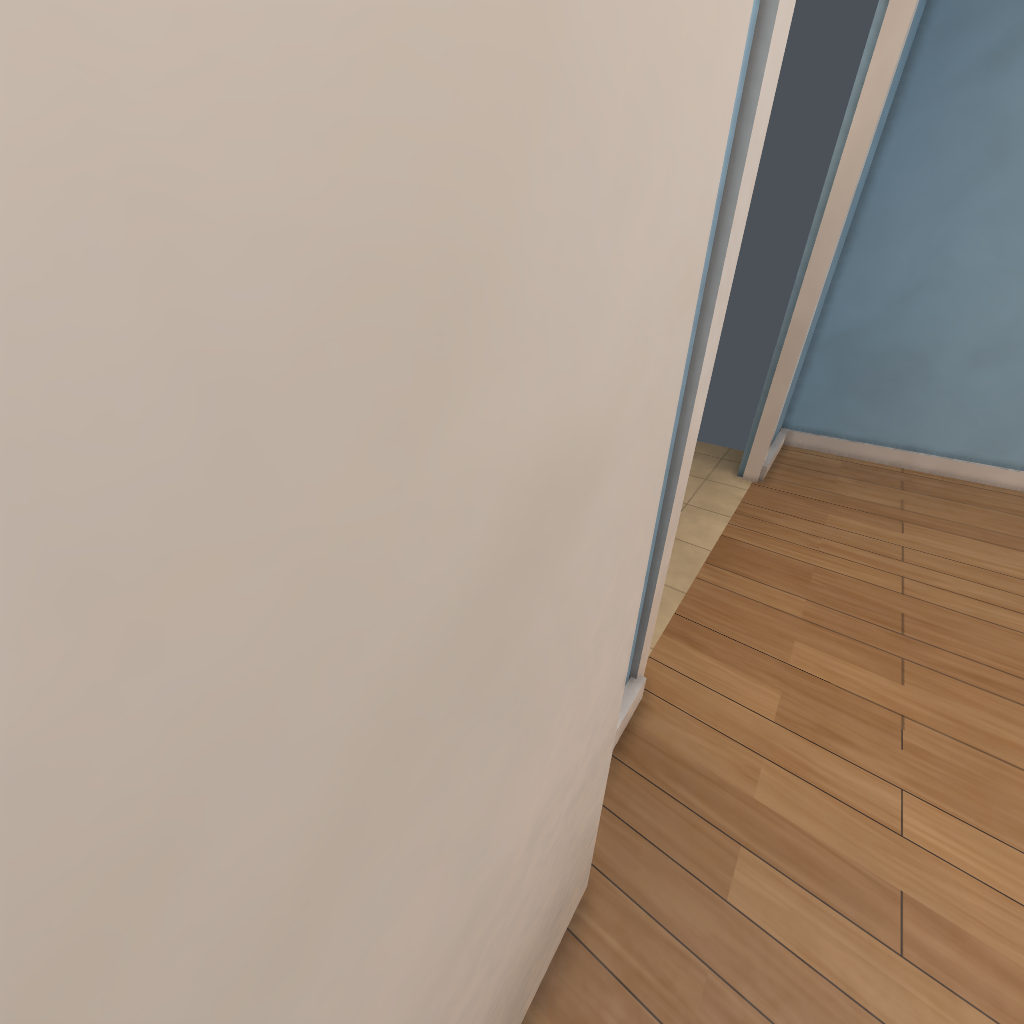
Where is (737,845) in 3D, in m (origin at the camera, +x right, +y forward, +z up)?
(0.474, 0.852, -0.701)

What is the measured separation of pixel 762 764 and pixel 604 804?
0.40m

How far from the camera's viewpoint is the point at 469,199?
0.09 m

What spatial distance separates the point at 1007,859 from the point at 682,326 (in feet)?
4.41

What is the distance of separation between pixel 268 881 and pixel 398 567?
9.3 cm

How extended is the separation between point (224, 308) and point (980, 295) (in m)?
2.84

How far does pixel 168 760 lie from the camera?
3.13 inches

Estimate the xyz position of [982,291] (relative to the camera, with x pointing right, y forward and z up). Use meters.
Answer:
(2.038, 1.756, 0.955)

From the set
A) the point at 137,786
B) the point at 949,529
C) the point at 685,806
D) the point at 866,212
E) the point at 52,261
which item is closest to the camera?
the point at 52,261

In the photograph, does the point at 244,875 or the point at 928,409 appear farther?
the point at 928,409

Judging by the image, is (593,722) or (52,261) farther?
(593,722)

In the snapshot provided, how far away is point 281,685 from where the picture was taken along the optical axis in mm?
95

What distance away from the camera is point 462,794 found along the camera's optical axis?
0.636 feet

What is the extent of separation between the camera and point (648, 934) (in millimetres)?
747

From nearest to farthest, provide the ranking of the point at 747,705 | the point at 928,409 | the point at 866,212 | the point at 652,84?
the point at 652,84 → the point at 747,705 → the point at 866,212 → the point at 928,409

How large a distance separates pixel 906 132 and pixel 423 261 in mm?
2773

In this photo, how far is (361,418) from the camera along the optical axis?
0.09 metres

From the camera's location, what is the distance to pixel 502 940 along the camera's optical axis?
1.180 feet

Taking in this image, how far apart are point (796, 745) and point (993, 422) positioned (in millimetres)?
2057

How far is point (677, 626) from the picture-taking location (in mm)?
1339

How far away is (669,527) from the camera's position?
0.82 m

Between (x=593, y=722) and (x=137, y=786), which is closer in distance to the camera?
(x=137, y=786)

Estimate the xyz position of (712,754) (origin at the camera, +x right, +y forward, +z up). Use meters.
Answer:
(0.496, 1.003, -0.600)
